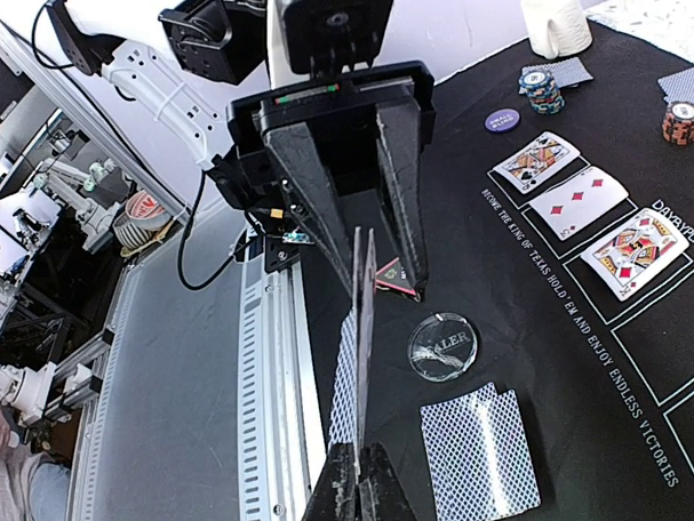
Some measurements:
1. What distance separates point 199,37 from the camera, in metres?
0.226 metres
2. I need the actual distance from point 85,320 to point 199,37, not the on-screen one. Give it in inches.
143.5 inches
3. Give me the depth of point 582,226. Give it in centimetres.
30.5 centimetres
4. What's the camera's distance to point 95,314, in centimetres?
291.9 centimetres
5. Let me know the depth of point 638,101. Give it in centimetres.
34.3 centimetres
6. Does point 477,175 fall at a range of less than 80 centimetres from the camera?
yes
